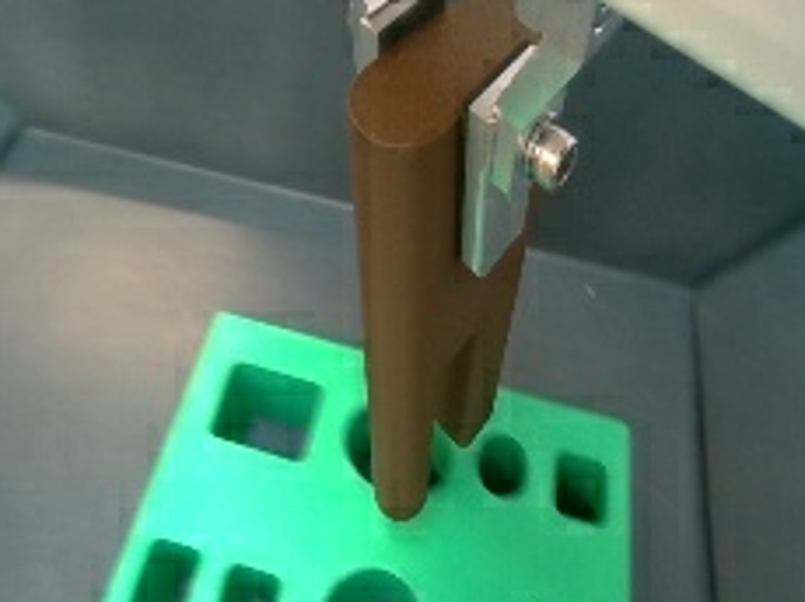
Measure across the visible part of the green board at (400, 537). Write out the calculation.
Real size ≈ 23.6 cm
Edges: (131, 537), (628, 537)
Apparent size = 628 - 131 = 497 px
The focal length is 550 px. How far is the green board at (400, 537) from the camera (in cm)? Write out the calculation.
Distance from the camera = focal length · real size / apparent size = 550 · 23.6 / 497 = 26.1 cm
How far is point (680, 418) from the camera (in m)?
0.346
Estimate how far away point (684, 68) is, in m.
0.309
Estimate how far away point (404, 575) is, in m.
0.251
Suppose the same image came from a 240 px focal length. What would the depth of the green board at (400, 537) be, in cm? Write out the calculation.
Distance from the camera = focal length · real size / apparent size = 240 · 23.6 / 497 = 11.4 cm
